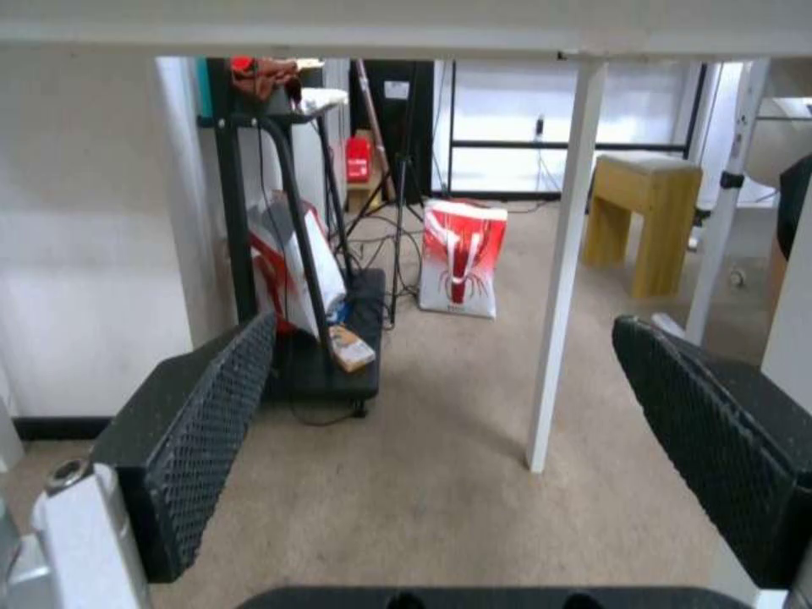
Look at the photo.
[request] How wide does the bag located at (463, 233) measure, in meters? Round it. Return JSON.
[reply] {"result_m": 0.3}
[request] Range to the black rolling stand located at (309, 373), in meters? Round it. Return JSON.
[reply] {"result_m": 1.1}
[request] depth from camera for the bag located at (463, 233)
(in meters) Round it. Return JSON.
[reply] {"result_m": 1.5}
